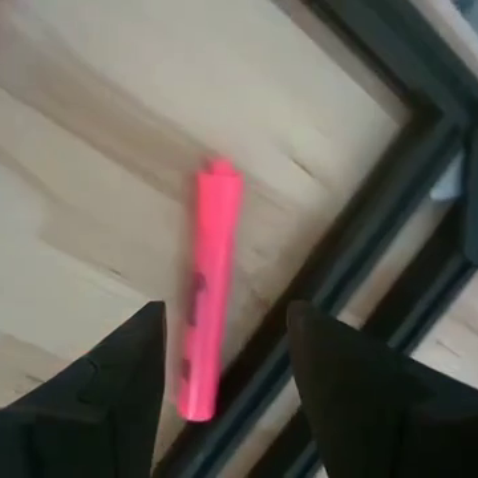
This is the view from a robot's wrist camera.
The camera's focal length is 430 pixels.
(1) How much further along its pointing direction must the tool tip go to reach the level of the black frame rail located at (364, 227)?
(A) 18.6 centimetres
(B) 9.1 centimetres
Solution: B
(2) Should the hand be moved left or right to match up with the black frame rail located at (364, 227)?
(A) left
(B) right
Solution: B
